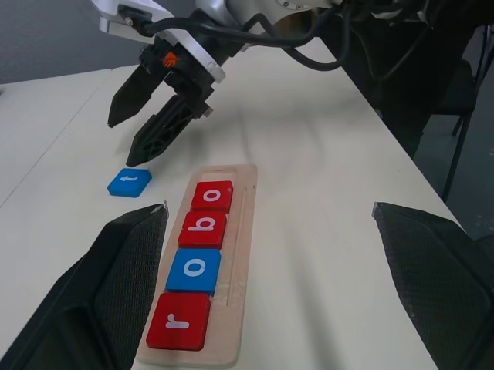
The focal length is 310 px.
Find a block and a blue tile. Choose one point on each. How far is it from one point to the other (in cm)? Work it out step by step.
Block: pixel (179, 324), depth ~ 18.4 cm
Blue tile: pixel (194, 269), depth ~ 21.1 cm
Difference in the image plane ~ 2.6 cm
Depth difference = 21.1 - 18.4 = 2.7 cm
Distance = sqrt(difference in the image plane**2 + depth difference**2) = sqrt(2.6**2 + 2.7**2) = 3.7 cm
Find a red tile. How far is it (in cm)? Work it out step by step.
Location: (213, 194)
Edge pixels: (193, 194), (230, 197)
Size in pixels = sqrt((230 - 193)**2 + (197 - 194)**2) = 37 px
Physical size ~ 3.4 cm
Depth = focal length * physical size / size in pixels = 310 * 3.4 / 37 = 28.5 cm
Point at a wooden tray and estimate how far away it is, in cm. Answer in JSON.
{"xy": [220, 351], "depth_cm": 17.5}
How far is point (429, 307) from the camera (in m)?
0.07
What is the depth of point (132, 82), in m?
0.31
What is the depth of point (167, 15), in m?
0.24
